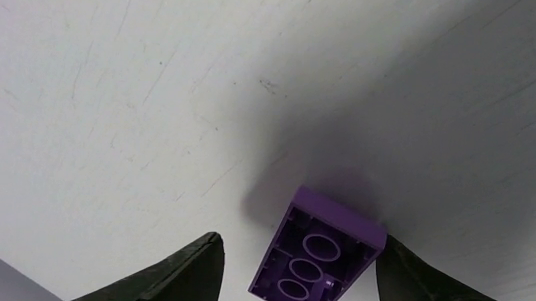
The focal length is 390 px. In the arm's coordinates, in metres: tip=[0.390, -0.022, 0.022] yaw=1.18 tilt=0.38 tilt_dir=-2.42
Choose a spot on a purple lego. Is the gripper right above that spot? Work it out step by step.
Purple lego: pixel (325, 244)
Spot straight below the gripper: (298, 242)
Gap right in the image ≈ 0.013 m
Gap up in the image ≈ 0.012 m
Image right, in the arm's axes = (cos(yaw), sin(yaw)) = (cos(1.18), sin(1.18)) = (0.381, 0.925)
Image up, in the arm's axes = (-sin(yaw), cos(yaw)) = (-0.925, 0.381)
Move = gap right · image right + gap up · image up = 0.013 · (0.381, 0.925) + 0.012 · (-0.925, 0.381) = (-0.006, 0.017) m
Target = tip + move = (0.390, -0.022) + (-0.006, 0.017) = (0.384, -0.005) m
Length of the move = √((-0.006)² + 0.017²) = 0.018 m
Lined up (within 0.02 m)? 0.018 < 0.02, so yes
